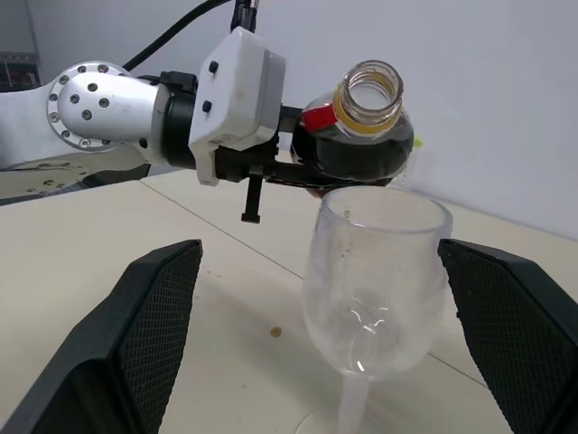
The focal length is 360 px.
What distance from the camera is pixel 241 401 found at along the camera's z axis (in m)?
0.267

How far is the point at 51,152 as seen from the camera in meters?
0.207

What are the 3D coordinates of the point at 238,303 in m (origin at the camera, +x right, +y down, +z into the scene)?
(-0.048, 0.089, 0.369)

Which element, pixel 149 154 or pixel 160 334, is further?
pixel 149 154

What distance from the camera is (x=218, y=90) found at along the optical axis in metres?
0.168

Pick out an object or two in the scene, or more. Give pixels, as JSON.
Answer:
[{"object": "dark drink", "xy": [358, 155]}]

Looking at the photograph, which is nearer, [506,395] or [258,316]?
[506,395]

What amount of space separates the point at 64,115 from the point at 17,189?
6.4 cm

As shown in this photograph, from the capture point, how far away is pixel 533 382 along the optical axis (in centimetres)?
6.5

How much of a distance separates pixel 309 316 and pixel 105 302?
13.4cm

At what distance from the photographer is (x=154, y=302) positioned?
0.229 feet

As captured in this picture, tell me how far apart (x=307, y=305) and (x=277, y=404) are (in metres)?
0.125

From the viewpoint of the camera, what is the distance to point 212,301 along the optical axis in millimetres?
370

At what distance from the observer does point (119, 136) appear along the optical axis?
0.211 metres

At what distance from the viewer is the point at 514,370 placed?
0.229 ft

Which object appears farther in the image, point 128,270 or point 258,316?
point 258,316

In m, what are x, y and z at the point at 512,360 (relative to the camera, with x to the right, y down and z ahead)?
(0.045, 0.028, 0.070)

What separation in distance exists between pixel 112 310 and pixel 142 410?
19 mm
